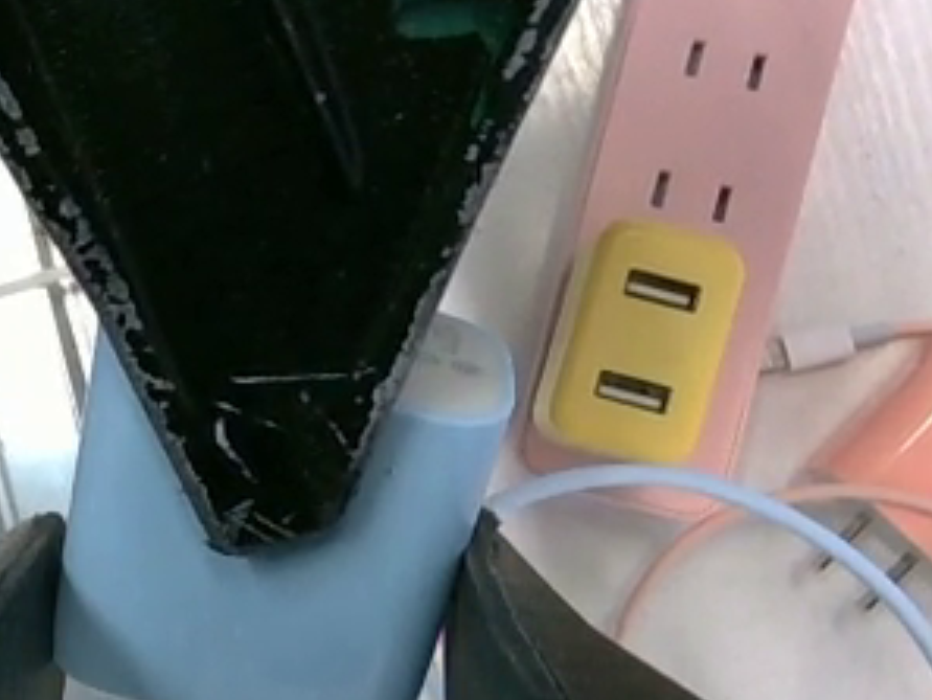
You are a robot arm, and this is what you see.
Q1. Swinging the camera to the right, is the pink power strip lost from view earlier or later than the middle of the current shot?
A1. later

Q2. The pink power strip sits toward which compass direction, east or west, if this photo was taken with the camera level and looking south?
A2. west

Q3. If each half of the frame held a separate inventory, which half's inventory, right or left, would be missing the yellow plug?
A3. left

